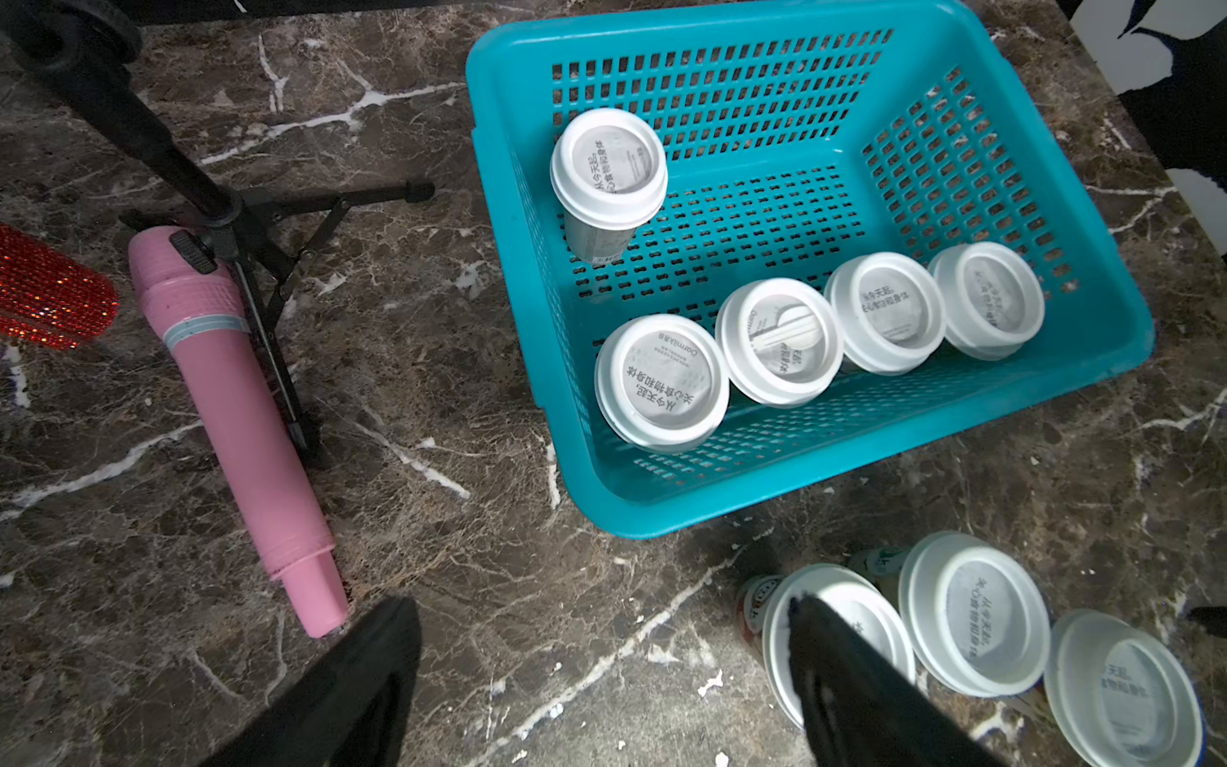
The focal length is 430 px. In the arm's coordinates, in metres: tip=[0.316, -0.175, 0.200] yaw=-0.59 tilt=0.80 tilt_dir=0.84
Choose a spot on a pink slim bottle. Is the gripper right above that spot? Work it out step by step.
Pink slim bottle: at (189, 302)
Spot straight below the gripper: (559, 557)
Gap right in the image ≈ -0.209 m
Gap up in the image ≈ 0.126 m
Image right, in the arm's axes = (cos(yaw), sin(yaw)) = (cos(-0.59), sin(-0.59)) = (0.831, -0.556)
Image up, in the arm's axes = (-sin(yaw), cos(yaw)) = (0.556, 0.831)
Move = gap right × image right + gap up × image up = -0.209 × (0.831, -0.556) + 0.126 × (0.556, 0.831) = (-0.104, 0.221) m
Goal = tip + move = (0.316, -0.175) + (-0.104, 0.221) = (0.212, 0.046) m
Length of the move = √((-0.104)² + 0.221²) = 0.244 m
Lined up (within 0.02 m)? 0.244 ≥ 0.02, so no
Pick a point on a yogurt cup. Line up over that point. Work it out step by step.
Yogurt cup: at (607, 163)
Spot straight below the gripper: (559, 557)
Gap right in the image ≈ 0.018 m
Gap up in the image ≈ 0.207 m
Image right, in the arm's axes = (cos(yaw), sin(yaw)) = (cos(-0.59), sin(-0.59)) = (0.831, -0.556)
Image up, in the arm's axes = (-sin(yaw), cos(yaw)) = (0.556, 0.831)
Move = gap right × image right + gap up × image up = 0.018 × (0.831, -0.556) + 0.207 × (0.556, 0.831) = (0.130, 0.162) m
Goal = tip + move = (0.316, -0.175) + (0.130, 0.162) = (0.446, -0.013) m
Length of the move = √(0.130² + 0.162²) = 0.208 m
Lined up to begin with (within 0.02 m)? 0.208 ≥ 0.02, so no
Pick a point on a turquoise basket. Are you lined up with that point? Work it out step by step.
Turquoise basket: at (850, 126)
Spot straight below the gripper: (559, 557)
Gap right in the image ≈ 0.233 m
Gap up in the image ≈ 0.316 m
Image right, in the arm's axes = (cos(yaw), sin(yaw)) = (cos(-0.59), sin(-0.59)) = (0.831, -0.556)
Image up, in the arm's axes = (-sin(yaw), cos(yaw)) = (0.556, 0.831)
Move = gap right × image right + gap up × image up = 0.233 × (0.831, -0.556) + 0.316 × (0.556, 0.831) = (0.369, 0.133) m
Goal = tip + move = (0.316, -0.175) + (0.369, 0.133) = (0.685, -0.042) m
Length of the move = √(0.369² + 0.133²) = 0.392 m
Lined up (within 0.02 m)? 0.392 ≥ 0.02, so no
